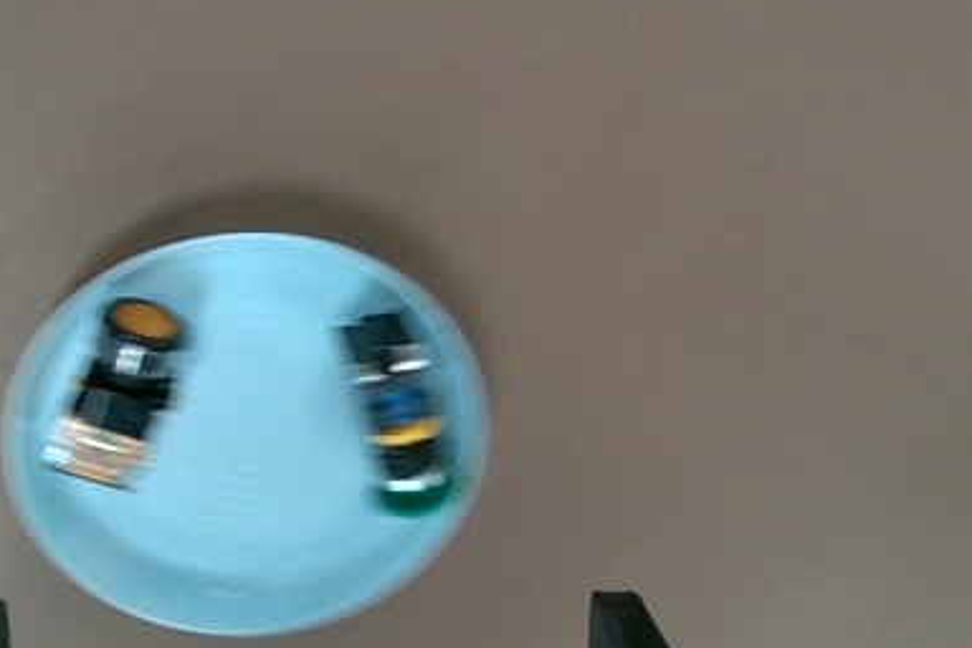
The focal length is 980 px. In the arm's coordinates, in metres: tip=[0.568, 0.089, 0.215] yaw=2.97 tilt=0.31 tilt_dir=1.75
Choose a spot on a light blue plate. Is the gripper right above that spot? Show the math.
Light blue plate: pixel (249, 530)
Spot straight below the gripper: (272, 189)
Offset right in the picture ≈ -0.018 m
Offset up in the picture ≈ -0.153 m
Picture right, in the arm's axes = (cos(yaw), sin(yaw)) = (cos(2.97), sin(2.97)) = (-0.985, 0.171)
Picture up, in the arm's axes = (-sin(yaw), cos(yaw)) = (-0.171, -0.985)
Move = offset right * picture right + offset up * picture up = -0.018 * (-0.985, 0.171) + (-0.153) * (-0.171, -0.985) = (0.044, 0.148) m
Goal = tip + move = (0.568, 0.089) + (0.044, 0.148) = (0.612, 0.237) m
Length of the move = sqrt(0.044^2 + 0.148^2) = 0.154 m
Lined up (within 0.02 m)? 0.154 >= 0.02, so no
